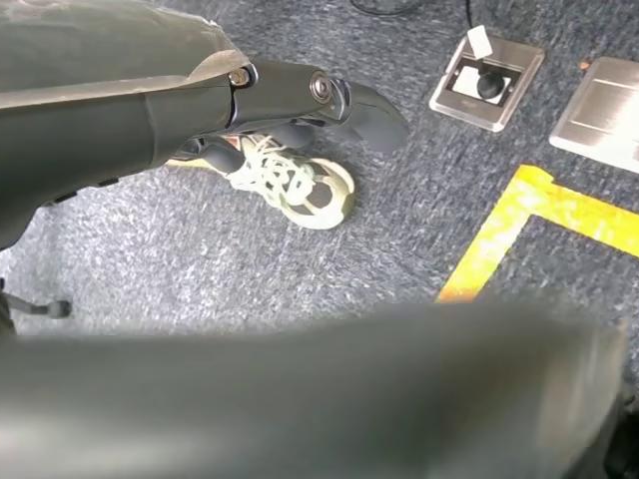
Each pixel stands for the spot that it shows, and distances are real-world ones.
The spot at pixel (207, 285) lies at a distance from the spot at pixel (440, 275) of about 46.9 centimeters.
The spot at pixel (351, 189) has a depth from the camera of 72.1 centimeters.
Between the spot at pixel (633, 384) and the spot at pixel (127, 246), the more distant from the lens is the spot at pixel (127, 246).
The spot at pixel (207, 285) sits 87.6 centimeters from the camera.
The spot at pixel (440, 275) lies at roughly 64.9 centimeters from the camera.
